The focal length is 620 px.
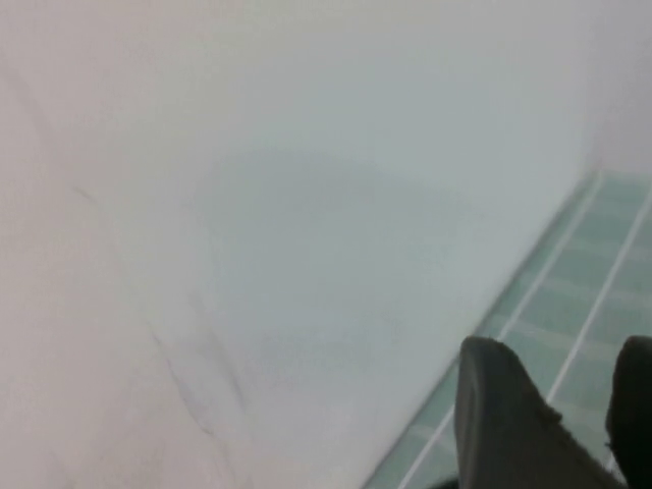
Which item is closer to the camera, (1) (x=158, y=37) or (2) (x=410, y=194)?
(1) (x=158, y=37)

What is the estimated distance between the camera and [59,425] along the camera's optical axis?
0.603ft

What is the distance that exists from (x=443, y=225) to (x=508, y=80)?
9.4 cm

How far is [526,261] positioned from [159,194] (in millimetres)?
331

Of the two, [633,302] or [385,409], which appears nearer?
[385,409]

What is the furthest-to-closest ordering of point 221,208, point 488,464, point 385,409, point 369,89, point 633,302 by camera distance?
point 633,302 > point 385,409 > point 369,89 > point 221,208 > point 488,464

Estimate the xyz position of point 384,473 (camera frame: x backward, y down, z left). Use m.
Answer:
(-0.332, 0.115, -0.033)

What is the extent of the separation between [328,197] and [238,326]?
6.5cm

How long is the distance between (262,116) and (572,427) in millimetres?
242

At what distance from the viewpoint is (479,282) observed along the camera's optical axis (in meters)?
0.390

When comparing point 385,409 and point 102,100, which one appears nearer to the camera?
point 102,100

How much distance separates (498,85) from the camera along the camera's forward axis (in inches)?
13.59

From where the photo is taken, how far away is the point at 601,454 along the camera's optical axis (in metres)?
0.315

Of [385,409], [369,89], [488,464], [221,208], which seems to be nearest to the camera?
[488,464]

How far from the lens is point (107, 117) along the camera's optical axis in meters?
0.172

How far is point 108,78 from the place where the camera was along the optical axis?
17.0 centimetres

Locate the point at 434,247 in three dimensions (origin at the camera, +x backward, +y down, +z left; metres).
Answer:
(-0.334, -0.006, -0.061)

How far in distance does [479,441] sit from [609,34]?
1.518ft

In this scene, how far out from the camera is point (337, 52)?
0.779 feet

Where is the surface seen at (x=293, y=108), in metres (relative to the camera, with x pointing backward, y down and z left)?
(-0.227, -0.055, 0.010)

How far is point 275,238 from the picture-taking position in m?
0.235

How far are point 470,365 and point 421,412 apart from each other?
10.69 inches

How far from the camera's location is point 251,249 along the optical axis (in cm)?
22.6
